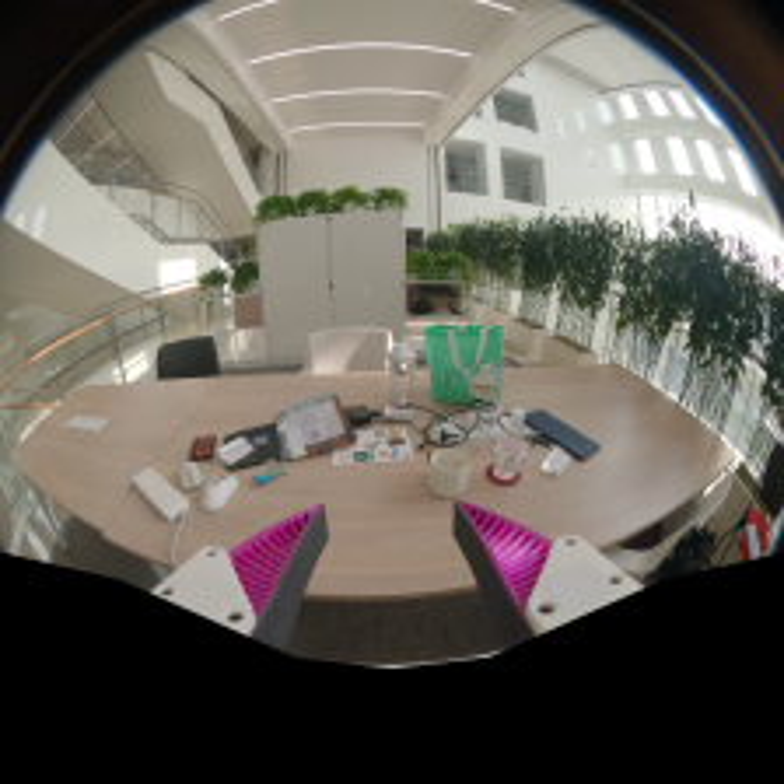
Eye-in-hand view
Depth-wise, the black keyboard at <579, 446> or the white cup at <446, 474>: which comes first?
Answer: the white cup
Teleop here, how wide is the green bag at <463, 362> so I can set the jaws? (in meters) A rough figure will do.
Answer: roughly 0.24 m
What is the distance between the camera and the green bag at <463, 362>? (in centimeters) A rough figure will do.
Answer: roughly 95 cm
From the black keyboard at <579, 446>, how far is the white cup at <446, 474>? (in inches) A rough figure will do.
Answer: roughly 18 in
